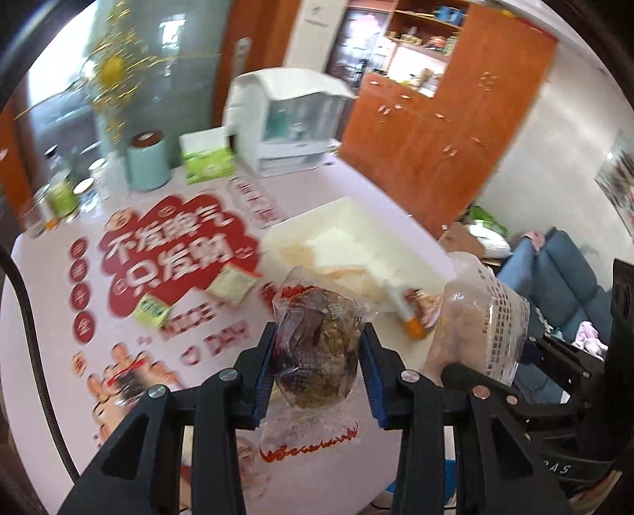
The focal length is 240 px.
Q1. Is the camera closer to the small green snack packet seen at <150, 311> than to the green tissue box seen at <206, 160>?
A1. Yes

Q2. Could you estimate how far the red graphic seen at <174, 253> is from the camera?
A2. 40.8 cm

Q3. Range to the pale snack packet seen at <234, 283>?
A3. 38.9 cm

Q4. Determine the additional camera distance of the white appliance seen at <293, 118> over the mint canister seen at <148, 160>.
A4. 11.1 cm

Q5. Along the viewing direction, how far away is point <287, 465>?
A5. 24.6 cm

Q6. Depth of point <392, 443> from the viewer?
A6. 29.3 cm

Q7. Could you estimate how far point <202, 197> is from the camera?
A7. 52.2 cm

